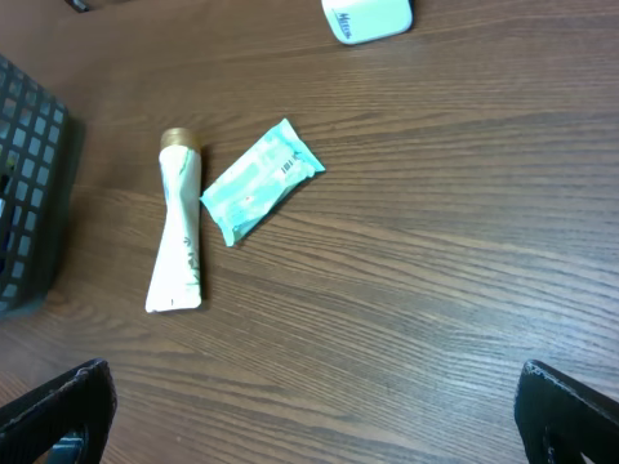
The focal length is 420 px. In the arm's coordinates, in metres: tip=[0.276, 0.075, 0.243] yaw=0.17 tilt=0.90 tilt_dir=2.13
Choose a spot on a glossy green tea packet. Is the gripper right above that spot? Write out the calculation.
Glossy green tea packet: pixel (277, 163)
Where the gripper would land: (462, 394)
Gap right in the image ≈ -0.158 m
Gap up in the image ≈ 0.227 m
Image right, in the arm's axes = (cos(yaw), sin(yaw)) = (cos(0.17), sin(0.17)) = (0.986, 0.169)
Image up, in the arm's axes = (-sin(yaw), cos(yaw)) = (-0.169, 0.986)
Move = gap right × image right + gap up × image up = -0.158 × (0.986, 0.169) + 0.227 × (-0.169, 0.986) = (-0.194, 0.197) m
Goal = tip + move = (0.276, 0.075) + (-0.194, 0.197) = (0.082, 0.272) m
Length of the move = √((-0.194)² + 0.197²) = 0.276 m
Lined up (within 0.02 m)? 0.276 ≥ 0.02, so no
